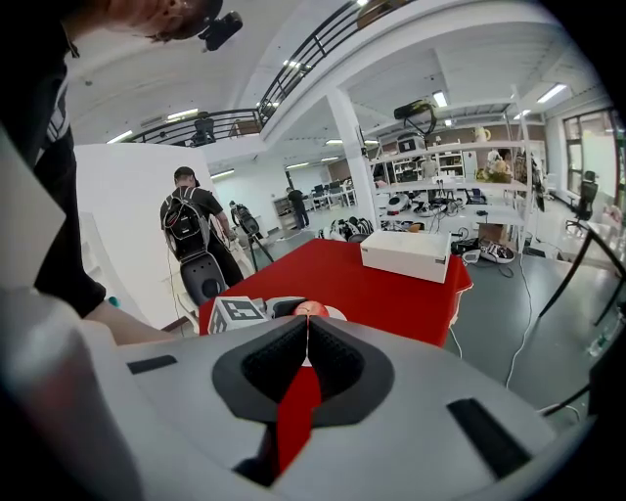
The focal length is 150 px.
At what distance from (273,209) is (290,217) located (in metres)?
0.64

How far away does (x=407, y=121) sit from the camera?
129.5cm

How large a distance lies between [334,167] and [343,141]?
4692 millimetres

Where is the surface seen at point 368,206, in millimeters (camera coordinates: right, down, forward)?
(876, -603, 2143)

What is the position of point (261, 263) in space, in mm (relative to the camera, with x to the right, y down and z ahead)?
(-960, 339, 2780)

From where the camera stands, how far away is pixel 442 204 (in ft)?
4.67

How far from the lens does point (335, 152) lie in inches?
208.95

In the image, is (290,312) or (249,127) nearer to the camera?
(290,312)

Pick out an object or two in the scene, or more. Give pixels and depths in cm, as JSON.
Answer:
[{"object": "apple", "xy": [311, 310], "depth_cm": 28.8}]

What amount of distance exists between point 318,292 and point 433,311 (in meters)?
0.30

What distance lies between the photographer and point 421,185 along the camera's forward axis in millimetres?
1492

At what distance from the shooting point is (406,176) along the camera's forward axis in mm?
3724

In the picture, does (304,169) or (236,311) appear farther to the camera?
(304,169)

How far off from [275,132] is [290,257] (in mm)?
3481

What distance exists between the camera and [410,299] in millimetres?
293

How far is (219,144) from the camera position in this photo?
270.4 cm

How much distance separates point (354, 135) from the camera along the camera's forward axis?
1.74 meters

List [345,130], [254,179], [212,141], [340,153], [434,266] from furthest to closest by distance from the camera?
[340,153], [254,179], [212,141], [345,130], [434,266]
